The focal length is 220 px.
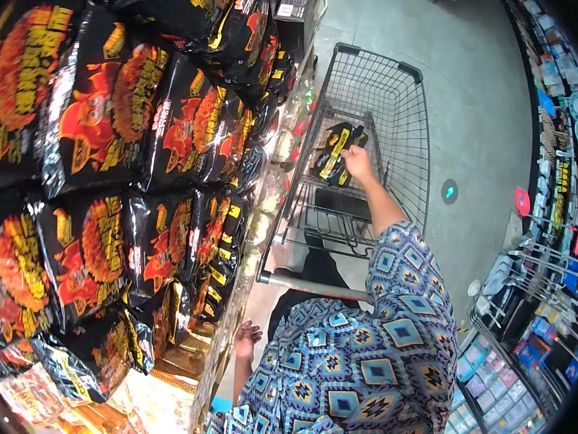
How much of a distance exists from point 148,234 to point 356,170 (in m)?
0.50

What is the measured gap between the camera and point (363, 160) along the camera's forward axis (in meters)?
0.56

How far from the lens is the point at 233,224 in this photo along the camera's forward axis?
50.2cm

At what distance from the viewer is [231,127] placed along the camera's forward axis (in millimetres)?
369

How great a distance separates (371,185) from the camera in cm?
52.3

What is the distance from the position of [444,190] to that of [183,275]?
5.226 feet

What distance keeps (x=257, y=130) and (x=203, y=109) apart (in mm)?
195

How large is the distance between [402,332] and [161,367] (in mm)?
501

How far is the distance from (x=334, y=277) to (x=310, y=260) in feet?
0.52

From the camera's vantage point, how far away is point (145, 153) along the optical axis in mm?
233

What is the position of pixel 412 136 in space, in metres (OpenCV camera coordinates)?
(0.436, -0.277, 0.653)

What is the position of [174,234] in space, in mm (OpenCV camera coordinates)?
(-186, 28, 326)

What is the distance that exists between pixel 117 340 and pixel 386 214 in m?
0.59

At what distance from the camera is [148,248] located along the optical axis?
0.27 metres

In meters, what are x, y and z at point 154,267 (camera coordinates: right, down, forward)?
(-0.208, 0.079, 0.294)

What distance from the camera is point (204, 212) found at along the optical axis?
391 mm

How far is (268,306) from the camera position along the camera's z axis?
4.962ft

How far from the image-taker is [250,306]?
4.855ft
